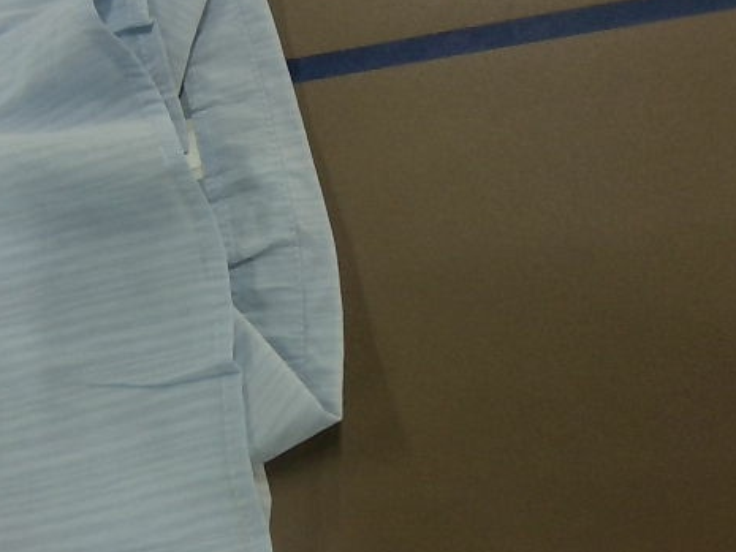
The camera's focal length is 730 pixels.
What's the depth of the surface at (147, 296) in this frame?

10.4 inches from the camera.

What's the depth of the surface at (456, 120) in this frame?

10.4 inches from the camera.

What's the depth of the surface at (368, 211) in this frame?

10.4 inches from the camera.

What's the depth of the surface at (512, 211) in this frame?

10.2 inches from the camera.

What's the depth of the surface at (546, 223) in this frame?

10.1 inches from the camera.

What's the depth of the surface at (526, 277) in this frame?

10.0 inches from the camera.

